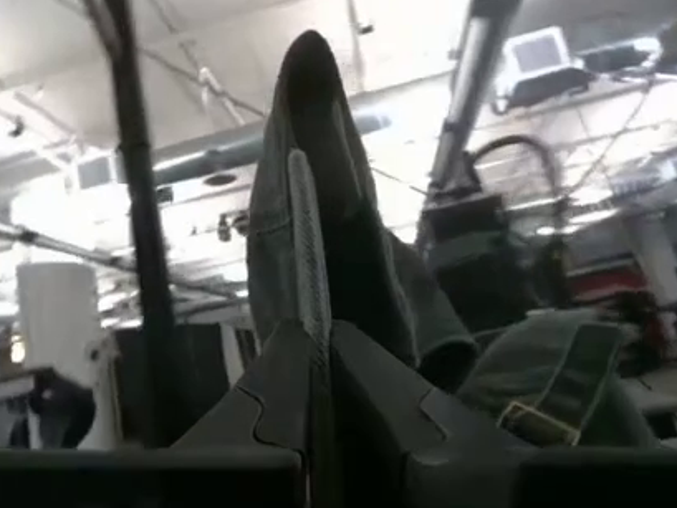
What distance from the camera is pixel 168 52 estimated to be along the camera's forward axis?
9.697 feet

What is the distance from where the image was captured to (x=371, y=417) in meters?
0.071

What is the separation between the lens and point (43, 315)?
12.248 ft

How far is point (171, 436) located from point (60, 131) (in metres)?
3.390

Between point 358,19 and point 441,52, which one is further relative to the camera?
point 441,52

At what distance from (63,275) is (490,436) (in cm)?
443.0

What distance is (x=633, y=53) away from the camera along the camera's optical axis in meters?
3.843

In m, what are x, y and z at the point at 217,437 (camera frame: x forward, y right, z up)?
(0.059, -0.014, -0.021)

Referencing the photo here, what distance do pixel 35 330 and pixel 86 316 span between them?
40.1 cm

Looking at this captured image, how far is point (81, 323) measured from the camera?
3.921 meters

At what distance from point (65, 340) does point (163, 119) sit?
1818 mm

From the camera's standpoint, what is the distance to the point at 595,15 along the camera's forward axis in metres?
3.659

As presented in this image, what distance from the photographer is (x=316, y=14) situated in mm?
3010

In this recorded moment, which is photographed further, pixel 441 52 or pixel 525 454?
pixel 441 52

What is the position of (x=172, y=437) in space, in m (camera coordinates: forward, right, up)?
(0.622, -0.199, -0.220)

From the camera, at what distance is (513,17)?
2252 mm

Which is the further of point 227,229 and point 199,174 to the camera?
point 227,229
